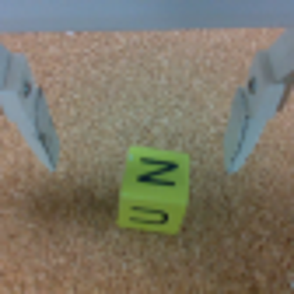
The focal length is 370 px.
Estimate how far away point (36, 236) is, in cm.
20.1
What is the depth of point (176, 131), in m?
0.258
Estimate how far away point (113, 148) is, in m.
0.243
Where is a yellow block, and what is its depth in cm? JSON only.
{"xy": [152, 190], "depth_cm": 18.7}
